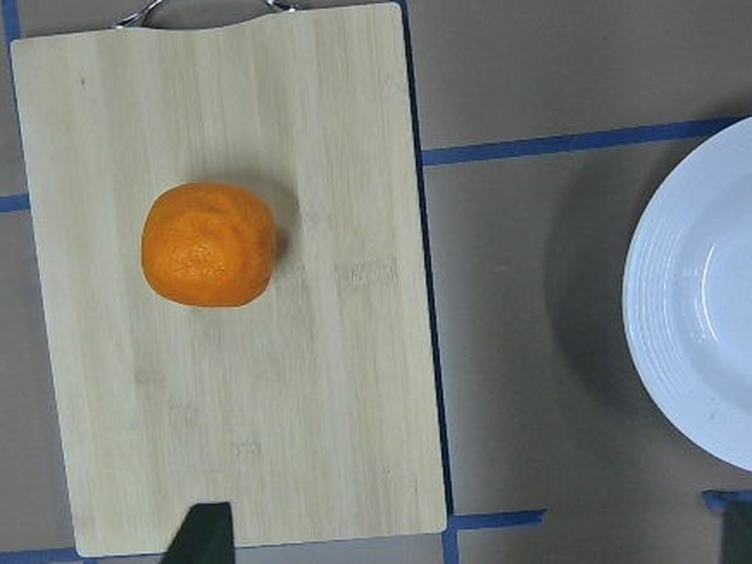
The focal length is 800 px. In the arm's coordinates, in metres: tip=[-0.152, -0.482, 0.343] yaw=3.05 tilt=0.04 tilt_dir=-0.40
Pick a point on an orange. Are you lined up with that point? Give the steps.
Orange: at (209, 233)
Going straight down, the gripper lands at: (449, 275)
Error right in the image ≈ -0.131 m
Error up in the image ≈ 0.034 m
Image right, in the arm's axes = (cos(yaw), sin(yaw)) = (cos(3.05), sin(3.05)) = (-0.996, 0.091)
Image up, in the arm's axes = (-sin(yaw), cos(yaw)) = (-0.091, -0.996)
Move = error right * image right + error up * image up = -0.131 * (-0.996, 0.091) + 0.034 * (-0.091, -0.996) = (0.127, -0.046) m
Target = tip + move = (-0.152, -0.482) + (0.127, -0.046) = (-0.025, -0.528) m
Distance to move = sqrt(0.127^2 + (-0.046)^2) = 0.135 m
Lined up (within 0.02 m)? 0.135 >= 0.02, so no
